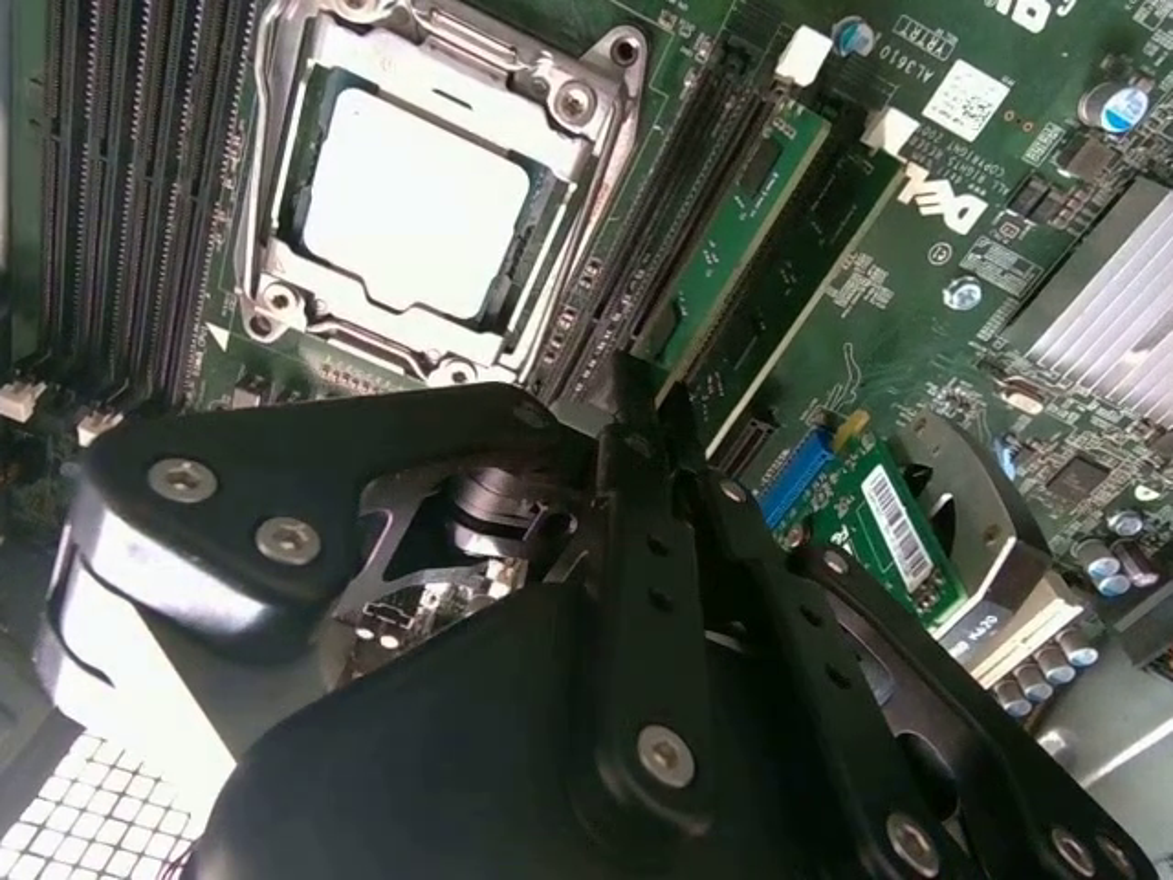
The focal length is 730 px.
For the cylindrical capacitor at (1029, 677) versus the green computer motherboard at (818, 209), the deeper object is the cylindrical capacitor.
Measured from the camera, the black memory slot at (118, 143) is 16.0 centimeters away.
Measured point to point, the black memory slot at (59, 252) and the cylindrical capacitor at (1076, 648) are 29.9 centimeters apart.
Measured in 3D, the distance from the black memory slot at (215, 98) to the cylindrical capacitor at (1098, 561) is 24.8 centimeters.
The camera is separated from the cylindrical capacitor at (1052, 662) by 21.9 centimeters.
